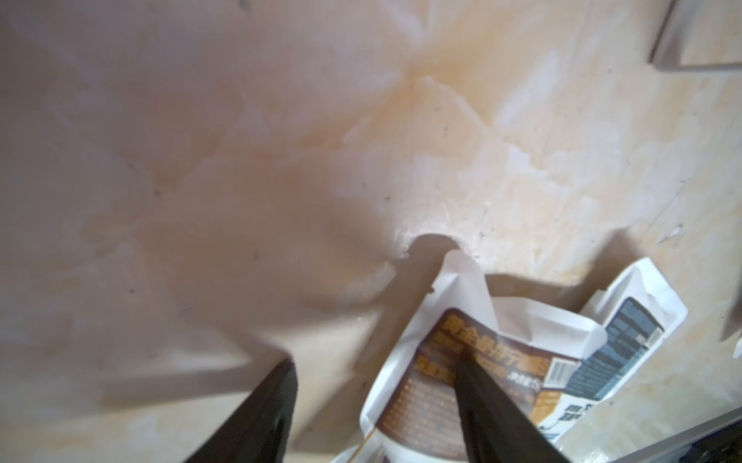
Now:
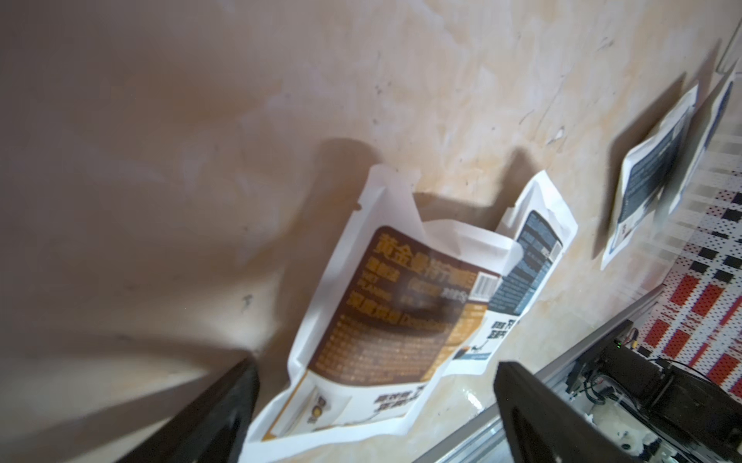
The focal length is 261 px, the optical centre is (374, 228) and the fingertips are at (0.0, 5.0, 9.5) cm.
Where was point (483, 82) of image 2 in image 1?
[584, 208]
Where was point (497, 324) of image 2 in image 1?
[571, 407]
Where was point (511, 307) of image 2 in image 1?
[591, 392]
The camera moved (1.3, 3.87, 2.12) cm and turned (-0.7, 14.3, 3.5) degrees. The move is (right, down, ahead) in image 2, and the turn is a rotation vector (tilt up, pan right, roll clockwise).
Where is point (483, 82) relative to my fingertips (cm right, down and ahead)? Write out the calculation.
Same point in image 1: (584, 208)
Lens distortion: small
Without the rotation = (584, 208) rotated by (0.7, -14.3, -3.5) degrees = (492, 199)
Disparity in y = 199 − 82 = 117 px
Pixels from centre = 199 − 228 = -29 px
Depth = (focal length × move down − pixels from centre × move ahead) ÷ disparity = (261 × 3.87 − (-29) × 2.12) ÷ 117 = (1010.07 − (-61.48)) ÷ 117 = 1071.55 ÷ 117 = 9.2 cm
Right of the camera ≈ 3.8 cm
Down from the camera ≈ -4.8 cm
From the fingertips = (right, down, depth) − fingertips = (3.8, -4.8, 9.2) − (0.0, 5.0, 9.5) = (3.8, -9.8, -0.3) cm
If I closed now, would that point be between the fingertips? no
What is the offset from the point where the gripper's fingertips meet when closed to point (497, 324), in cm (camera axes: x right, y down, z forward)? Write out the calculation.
Same point in image 1: (571, 407)
Lens distortion: small, but non-square pixels can throw off triangulation
Depth ≈ 15.8 cm
Right of the camera ≈ 7.4 cm
Down from the camera ≈ 5.4 cm
From the fingertips = (right, down, depth) − fingertips = (7.4, 5.4, 15.8) − (0.0, 5.0, 9.5) = (7.4, 0.4, 6.3) cm
If I closed now, would that point be between the fingertips? no
